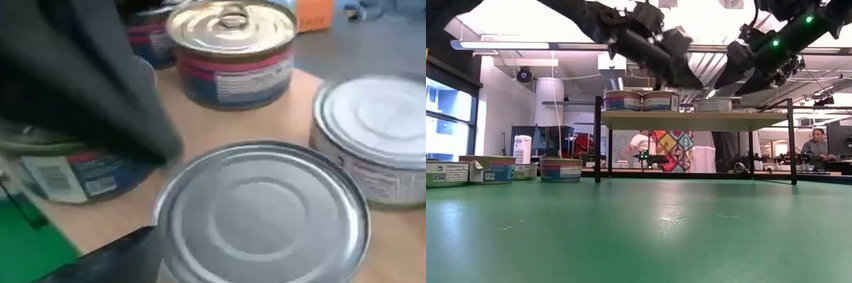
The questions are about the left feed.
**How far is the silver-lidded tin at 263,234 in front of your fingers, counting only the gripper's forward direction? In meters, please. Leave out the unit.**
0.021

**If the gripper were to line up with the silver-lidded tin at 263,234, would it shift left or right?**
left

